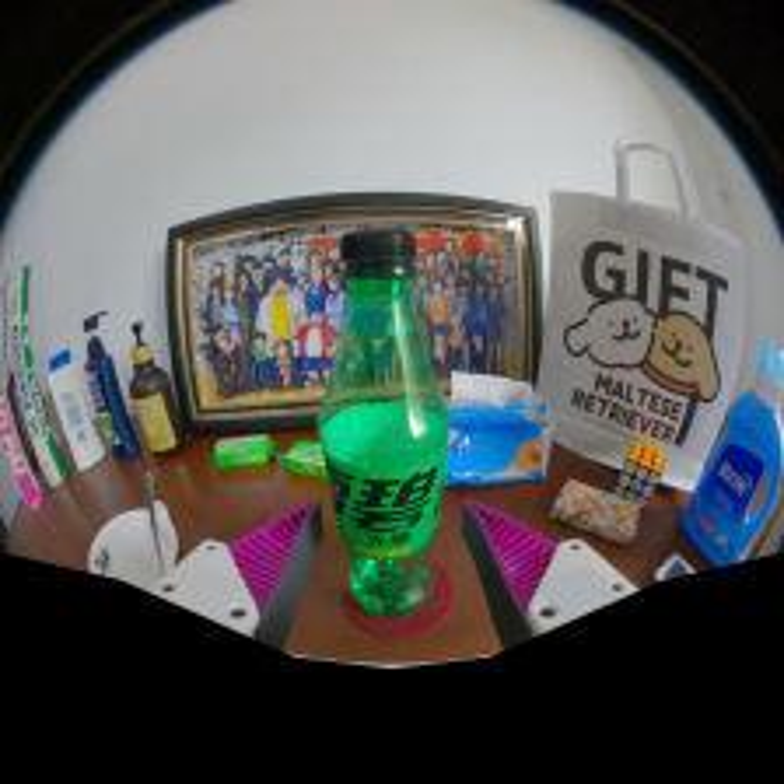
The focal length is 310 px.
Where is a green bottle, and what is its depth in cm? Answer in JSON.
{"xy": [383, 421], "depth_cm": 11.9}
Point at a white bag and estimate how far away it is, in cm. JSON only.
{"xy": [645, 323], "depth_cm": 26.1}
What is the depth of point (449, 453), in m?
0.324
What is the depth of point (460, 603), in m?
0.197
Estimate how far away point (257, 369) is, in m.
0.436
